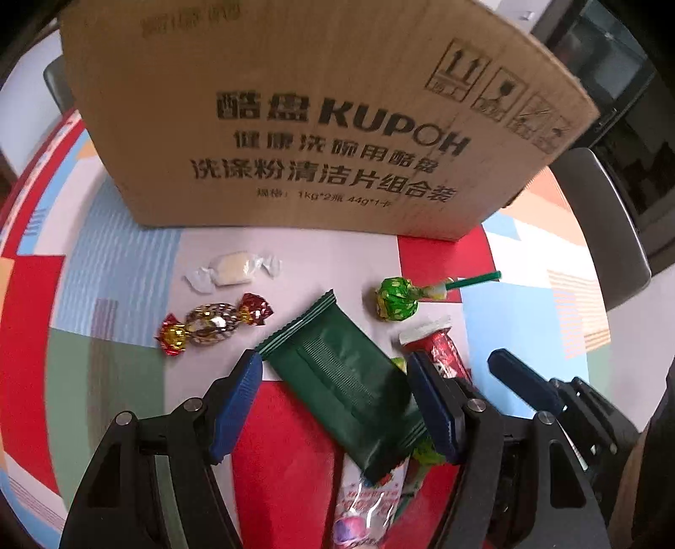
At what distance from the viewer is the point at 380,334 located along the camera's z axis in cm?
14.9

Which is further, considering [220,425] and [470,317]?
[470,317]

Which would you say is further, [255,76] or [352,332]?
[352,332]

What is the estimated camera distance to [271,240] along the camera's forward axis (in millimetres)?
154

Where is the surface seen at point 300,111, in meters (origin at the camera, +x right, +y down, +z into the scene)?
(-0.012, -0.063, 0.077)

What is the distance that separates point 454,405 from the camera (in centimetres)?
7.4

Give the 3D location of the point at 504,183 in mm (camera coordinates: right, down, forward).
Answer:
(95, -58, 114)

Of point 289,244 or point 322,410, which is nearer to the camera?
point 322,410

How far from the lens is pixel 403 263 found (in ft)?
0.558

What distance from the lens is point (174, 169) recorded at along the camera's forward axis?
0.310 feet

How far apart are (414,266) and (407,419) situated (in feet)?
0.332

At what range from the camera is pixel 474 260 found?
0.190 meters

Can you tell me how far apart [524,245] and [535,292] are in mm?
53

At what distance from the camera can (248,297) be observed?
127 mm

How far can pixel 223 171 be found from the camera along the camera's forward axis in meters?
0.103

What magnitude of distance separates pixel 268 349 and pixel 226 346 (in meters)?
0.024

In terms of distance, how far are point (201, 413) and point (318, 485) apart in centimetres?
8.5

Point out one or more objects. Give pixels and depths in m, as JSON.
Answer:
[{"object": "white wrapped sweet", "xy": [232, 266], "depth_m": 0.133}, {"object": "dark green snack packet", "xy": [338, 372], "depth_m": 0.120}, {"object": "tall cardboard box", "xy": [295, 127], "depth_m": 0.085}, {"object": "pink packet", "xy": [366, 507], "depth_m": 0.099}]
